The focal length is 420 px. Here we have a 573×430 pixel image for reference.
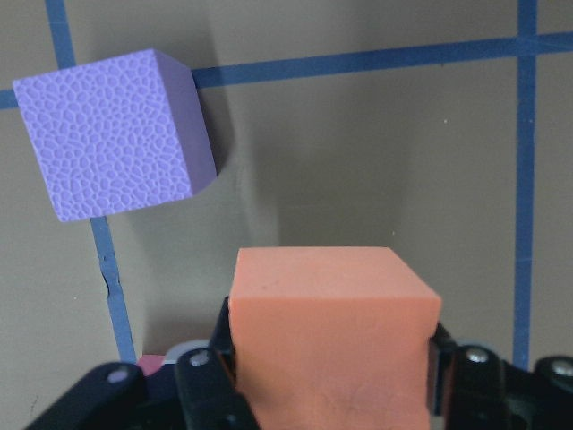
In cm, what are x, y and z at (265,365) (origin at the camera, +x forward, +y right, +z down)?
(12.2, -0.8, 4.4)

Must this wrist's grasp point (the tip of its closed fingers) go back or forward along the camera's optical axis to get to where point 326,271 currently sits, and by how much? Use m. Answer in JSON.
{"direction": "back", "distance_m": 0.021}

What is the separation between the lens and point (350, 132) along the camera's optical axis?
0.740ft

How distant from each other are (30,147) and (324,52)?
0.168m

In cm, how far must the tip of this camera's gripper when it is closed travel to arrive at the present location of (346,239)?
8.6

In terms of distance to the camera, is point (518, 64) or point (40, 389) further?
point (40, 389)

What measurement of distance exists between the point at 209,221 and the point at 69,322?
0.109 meters

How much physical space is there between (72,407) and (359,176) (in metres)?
0.176

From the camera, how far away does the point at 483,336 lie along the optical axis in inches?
9.96

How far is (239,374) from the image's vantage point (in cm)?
12.0

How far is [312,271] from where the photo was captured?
0.138 meters

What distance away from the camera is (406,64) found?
0.217 metres

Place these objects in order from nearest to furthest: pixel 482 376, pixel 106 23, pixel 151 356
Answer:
pixel 482 376 < pixel 106 23 < pixel 151 356

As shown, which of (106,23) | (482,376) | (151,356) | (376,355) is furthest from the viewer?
(151,356)

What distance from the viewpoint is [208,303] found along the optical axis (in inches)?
9.83

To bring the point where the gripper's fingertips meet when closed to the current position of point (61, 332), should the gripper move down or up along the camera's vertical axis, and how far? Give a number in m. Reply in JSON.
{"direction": "down", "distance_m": 0.034}

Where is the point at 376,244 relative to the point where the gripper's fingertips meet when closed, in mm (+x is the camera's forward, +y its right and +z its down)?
(81, 36, -21)

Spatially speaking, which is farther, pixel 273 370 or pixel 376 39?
pixel 376 39

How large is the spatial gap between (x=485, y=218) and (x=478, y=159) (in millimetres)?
34

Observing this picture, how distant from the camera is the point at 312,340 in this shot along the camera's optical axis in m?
0.120

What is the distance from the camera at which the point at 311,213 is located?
0.775 ft

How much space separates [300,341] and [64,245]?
18.2 centimetres

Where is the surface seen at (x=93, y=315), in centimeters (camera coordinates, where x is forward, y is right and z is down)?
(25.2, -12.1, 6.2)

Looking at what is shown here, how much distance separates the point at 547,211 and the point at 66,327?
0.290 m

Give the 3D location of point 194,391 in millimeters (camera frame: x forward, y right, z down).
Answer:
(93, -22, 40)

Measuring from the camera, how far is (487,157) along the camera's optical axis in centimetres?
22.8

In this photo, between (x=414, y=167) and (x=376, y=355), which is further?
(x=414, y=167)
